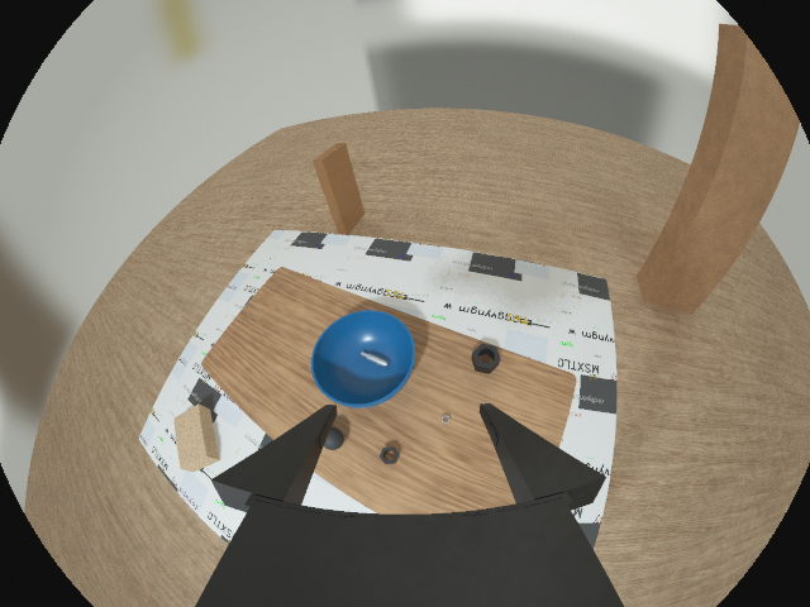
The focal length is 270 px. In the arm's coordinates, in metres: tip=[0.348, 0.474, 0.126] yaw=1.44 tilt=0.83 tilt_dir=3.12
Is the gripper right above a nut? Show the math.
Nut: pixel (384, 453)
Spot straight below the gripper: (427, 449)
Gap right in the image: about -0.048 m
Gap up in the image: about -0.005 m
Image right, in the arm's axes = (cos(yaw), sin(yaw)) = (cos(1.44), sin(1.44)) = (0.130, 0.991)
Image up, in the arm's axes = (-sin(yaw), cos(yaw)) = (-0.991, 0.130)
Move = gap right * image right + gap up * image up = -0.048 * (0.130, 0.991) + (-0.005) * (-0.991, 0.130) = (-0.001, -0.048) m
New position = tip + move = (0.348, 0.474) + (-0.001, -0.048) = (0.347, 0.426) m
Distance to move = sqrt((-0.001)^2 + (-0.048)^2) = 0.048 m
Lined up (within 0.02 m)? 0.048 >= 0.02, so no
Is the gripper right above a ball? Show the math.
Ball: pixel (334, 439)
Spot straight below the gripper: (427, 449)
Gap right in the image: about -0.102 m
Gap up in the image: about 0.008 m
Image right, in the arm's axes = (cos(yaw), sin(yaw)) = (cos(1.44), sin(1.44)) = (0.130, 0.991)
Image up, in the arm's axes = (-sin(yaw), cos(yaw)) = (-0.991, 0.130)
Move = gap right * image right + gap up * image up = -0.102 * (0.130, 0.991) + 0.008 * (-0.991, 0.130) = (-0.021, -0.100) m
New position = tip + move = (0.348, 0.474) + (-0.021, -0.100) = (0.327, 0.374) m
Distance to move = sqrt((-0.021)^2 + (-0.100)^2) = 0.102 m
Lined up (within 0.02 m)? 0.102 >= 0.02, so no
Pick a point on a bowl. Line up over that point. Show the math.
Bowl: pixel (353, 368)
Spot straight below the gripper: (427, 449)
Gap right in the image: about -0.094 m
Gap up in the image: about 0.107 m
Image right, in the arm's axes = (cos(yaw), sin(yaw)) = (cos(1.44), sin(1.44)) = (0.130, 0.991)
Image up, in the arm's axes = (-sin(yaw), cos(yaw)) = (-0.991, 0.130)
Move = gap right * image right + gap up * image up = -0.094 * (0.130, 0.991) + 0.107 * (-0.991, 0.130) = (-0.118, -0.079) m
New position = tip + move = (0.348, 0.474) + (-0.118, -0.079) = (0.230, 0.395) m
Distance to move = sqrt((-0.118)^2 + (-0.079)^2) = 0.142 m
Lined up before the move (within 0.02 m)? 0.142 >= 0.02, so no
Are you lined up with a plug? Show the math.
Plug: pixel (375, 359)
Spot straight below the gripper: (427, 449)
Gap right in the image: about -0.062 m
Gap up in the image: about 0.114 m
Image right, in the arm's axes = (cos(yaw), sin(yaw)) = (cos(1.44), sin(1.44)) = (0.130, 0.991)
Image up, in the arm's axes = (-sin(yaw), cos(yaw)) = (-0.991, 0.130)
Move = gap right * image right + gap up * image up = -0.062 * (0.130, 0.991) + 0.114 * (-0.991, 0.130) = (-0.121, -0.047) m
New position = tip + move = (0.348, 0.474) + (-0.121, -0.047) = (0.227, 0.427) m
Distance to move = sqrt((-0.121)^2 + (-0.047)^2) = 0.130 m
Lined up (within 0.02 m)? 0.130 >= 0.02, so no
